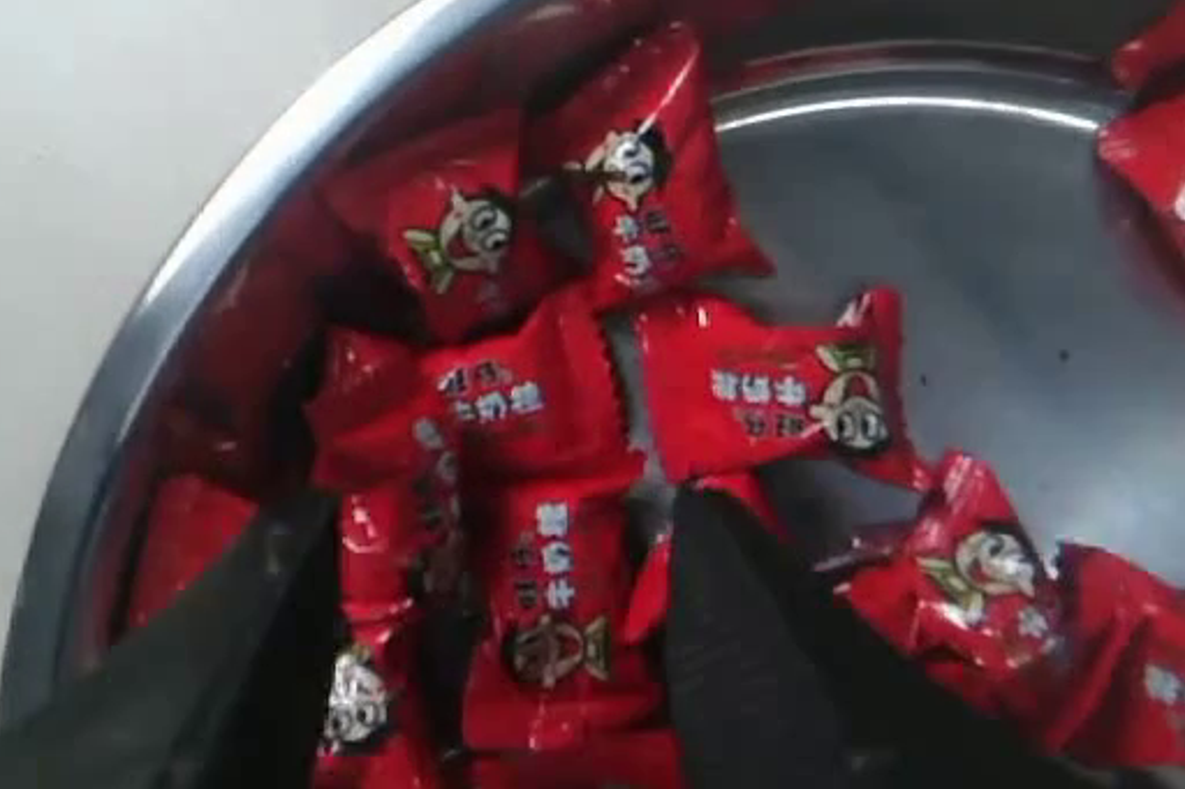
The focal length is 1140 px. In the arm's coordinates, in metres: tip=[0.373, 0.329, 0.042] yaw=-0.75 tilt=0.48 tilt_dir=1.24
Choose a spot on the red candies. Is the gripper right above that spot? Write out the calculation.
Red candies: pixel (556, 602)
Spot straight below the gripper: (558, 516)
Gap right in the image ≈ 0.000 m
Gap up in the image ≈ -0.011 m
Image right, in the arm's axes = (cos(yaw), sin(yaw)) = (cos(-0.75), sin(-0.75)) = (0.732, -0.682)
Image up, in the arm's axes = (-sin(yaw), cos(yaw)) = (0.682, 0.732)
Move = gap right · image right + gap up · image up = 0.000 · (0.732, -0.682) + (-0.011) · (0.682, 0.732) = (-0.008, -0.008) m
Goal = tip + move = (0.373, 0.329) + (-0.008, -0.008) = (0.365, 0.321) m
Distance to move = √((-0.008)² + (-0.008)²) = 0.011 m
Lined up (within 0.02 m)? 0.011 < 0.02, so yes
